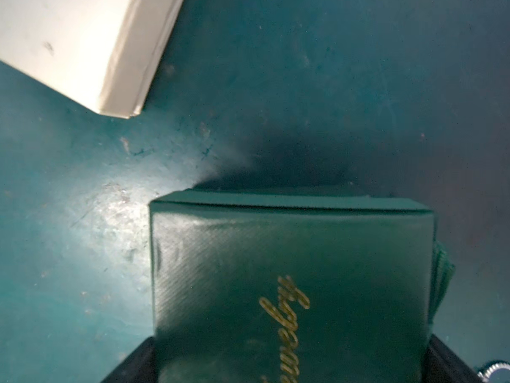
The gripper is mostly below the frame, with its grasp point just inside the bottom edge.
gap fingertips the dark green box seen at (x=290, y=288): 2.9cm.
